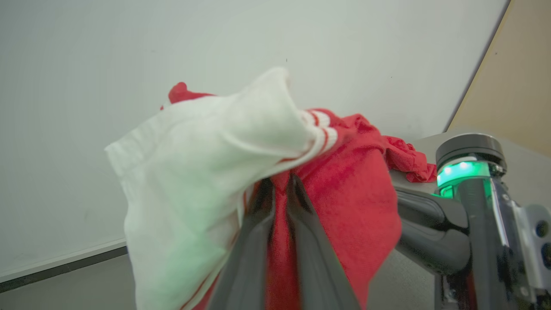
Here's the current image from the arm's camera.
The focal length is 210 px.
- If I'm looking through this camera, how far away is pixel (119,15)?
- 16.3 inches
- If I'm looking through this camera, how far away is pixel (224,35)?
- 20.8 inches
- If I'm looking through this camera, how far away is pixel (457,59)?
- 42.6 inches
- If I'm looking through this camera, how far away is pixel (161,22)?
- 17.9 inches
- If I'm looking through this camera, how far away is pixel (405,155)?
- 21.3 inches
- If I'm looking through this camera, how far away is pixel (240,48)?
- 22.2 inches
